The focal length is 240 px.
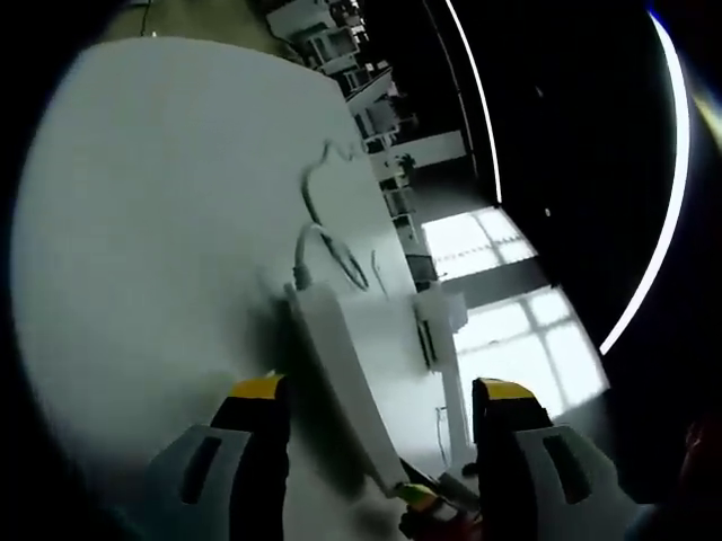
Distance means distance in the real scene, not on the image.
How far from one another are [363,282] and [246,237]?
273 mm

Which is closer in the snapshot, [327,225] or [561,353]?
[327,225]

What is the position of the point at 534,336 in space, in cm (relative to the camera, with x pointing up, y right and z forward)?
(-81.4, 193.6, 239.2)

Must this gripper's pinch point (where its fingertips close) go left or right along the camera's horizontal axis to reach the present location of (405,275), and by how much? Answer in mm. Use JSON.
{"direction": "right", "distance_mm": 128}

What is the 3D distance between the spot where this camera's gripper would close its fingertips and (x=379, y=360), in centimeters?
28.2

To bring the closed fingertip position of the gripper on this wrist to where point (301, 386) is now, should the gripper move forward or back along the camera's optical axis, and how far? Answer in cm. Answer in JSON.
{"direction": "forward", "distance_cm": 4.4}

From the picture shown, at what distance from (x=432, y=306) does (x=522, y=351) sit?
6.786 ft

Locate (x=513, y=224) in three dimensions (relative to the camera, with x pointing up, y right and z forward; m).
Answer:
(0.842, 2.501, 3.791)

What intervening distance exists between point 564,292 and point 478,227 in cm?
203.8

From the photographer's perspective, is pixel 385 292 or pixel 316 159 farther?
pixel 385 292

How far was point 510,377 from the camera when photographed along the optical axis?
2.195 m

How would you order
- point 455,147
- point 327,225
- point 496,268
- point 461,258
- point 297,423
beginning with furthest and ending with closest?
point 455,147
point 461,258
point 496,268
point 327,225
point 297,423

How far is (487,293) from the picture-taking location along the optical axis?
10.019 feet

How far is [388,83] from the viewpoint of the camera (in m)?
1.058

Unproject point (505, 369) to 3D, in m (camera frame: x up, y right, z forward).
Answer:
(-1.139, 1.483, 2.284)

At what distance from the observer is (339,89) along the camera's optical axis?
68.0 cm

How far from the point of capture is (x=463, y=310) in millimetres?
1360

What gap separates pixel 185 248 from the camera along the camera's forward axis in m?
0.097

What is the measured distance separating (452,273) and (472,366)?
1.561 meters

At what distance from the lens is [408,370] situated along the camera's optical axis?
0.610 m

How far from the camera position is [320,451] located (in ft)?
0.506

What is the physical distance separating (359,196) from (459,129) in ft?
17.846

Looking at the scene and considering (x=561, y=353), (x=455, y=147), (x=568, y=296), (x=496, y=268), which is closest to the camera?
(x=561, y=353)

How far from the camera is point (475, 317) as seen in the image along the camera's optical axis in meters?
2.938

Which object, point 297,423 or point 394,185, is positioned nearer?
point 297,423

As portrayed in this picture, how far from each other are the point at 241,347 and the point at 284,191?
0.532 feet

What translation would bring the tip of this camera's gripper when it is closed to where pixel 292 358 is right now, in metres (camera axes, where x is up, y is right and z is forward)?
(-0.019, -0.065, 0.046)
